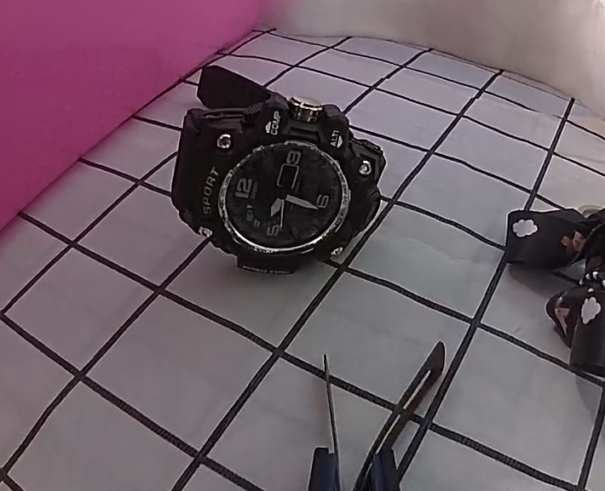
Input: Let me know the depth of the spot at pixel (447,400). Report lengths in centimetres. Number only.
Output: 13.7
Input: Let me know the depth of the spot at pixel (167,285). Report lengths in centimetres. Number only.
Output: 17.1
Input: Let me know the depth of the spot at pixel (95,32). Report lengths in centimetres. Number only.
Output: 19.5
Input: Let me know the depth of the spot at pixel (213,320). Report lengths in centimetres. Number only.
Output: 16.0
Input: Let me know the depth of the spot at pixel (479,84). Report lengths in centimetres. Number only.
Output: 27.4
